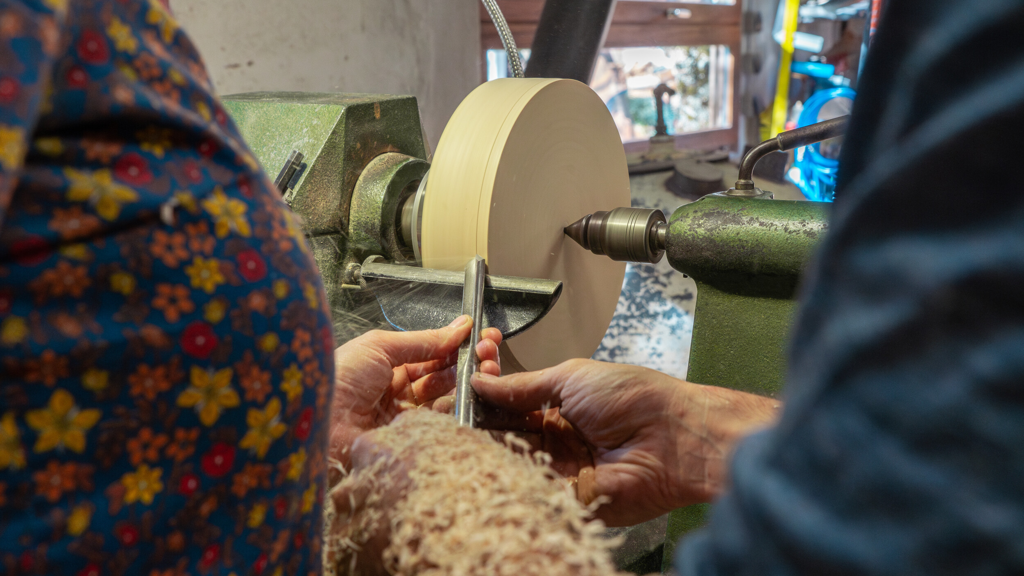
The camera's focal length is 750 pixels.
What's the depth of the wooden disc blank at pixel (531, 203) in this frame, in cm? about 65.5 cm
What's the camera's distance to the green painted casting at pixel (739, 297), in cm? about 64.8 cm
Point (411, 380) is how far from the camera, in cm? about 64.4 cm
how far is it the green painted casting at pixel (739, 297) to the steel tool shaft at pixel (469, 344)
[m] about 0.241 m
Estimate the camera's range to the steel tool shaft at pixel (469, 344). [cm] about 58.7 cm
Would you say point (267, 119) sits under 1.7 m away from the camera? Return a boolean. true
